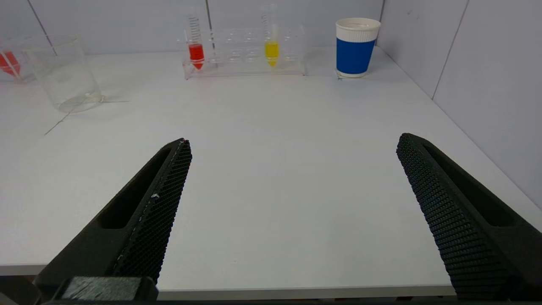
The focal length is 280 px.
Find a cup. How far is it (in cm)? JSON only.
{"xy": [356, 29], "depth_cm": 45.9}
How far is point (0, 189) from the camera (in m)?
0.311
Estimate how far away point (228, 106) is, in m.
0.447
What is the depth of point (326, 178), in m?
0.308
